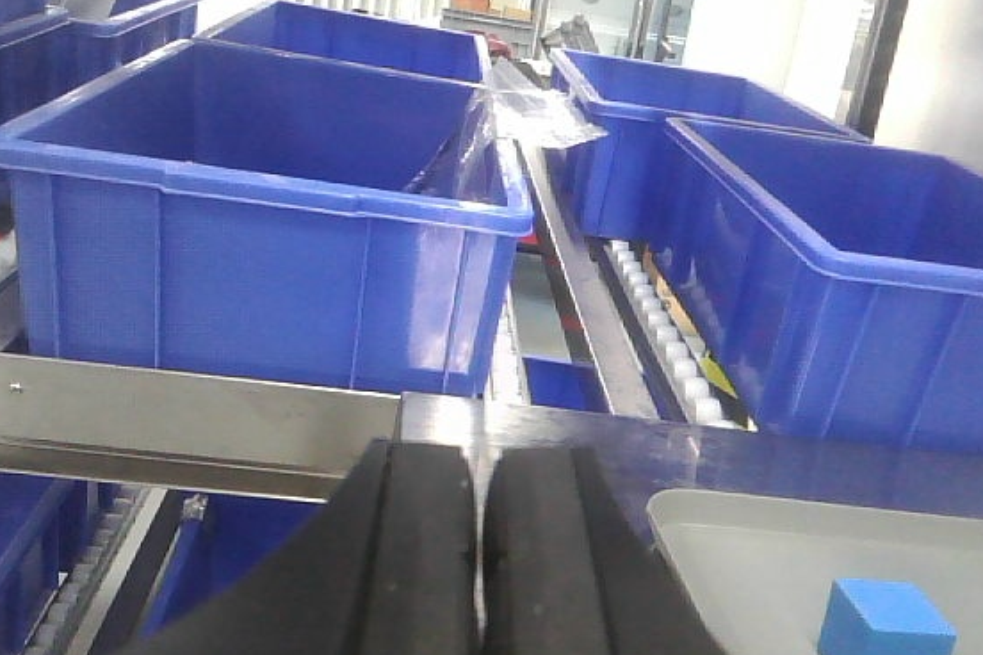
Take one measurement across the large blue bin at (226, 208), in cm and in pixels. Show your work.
Actual span ≈ 32.4 cm
Edge pixels: (13, 186), (514, 239)
Apparent span = √((514 − 13)² + (239 − 186)²) = 504 px
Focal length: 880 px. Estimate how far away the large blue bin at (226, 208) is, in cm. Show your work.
Distance from the camera = focal length × actual span / apparent span = 880 × 32.4 / 504 = 56.6 cm
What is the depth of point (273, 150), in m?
1.016
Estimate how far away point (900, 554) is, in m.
0.481
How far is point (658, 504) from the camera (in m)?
0.472
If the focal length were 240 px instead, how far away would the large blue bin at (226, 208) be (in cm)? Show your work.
Distance from the camera = focal length × actual span / apparent span = 240 × 32.4 / 504 = 15.4 cm
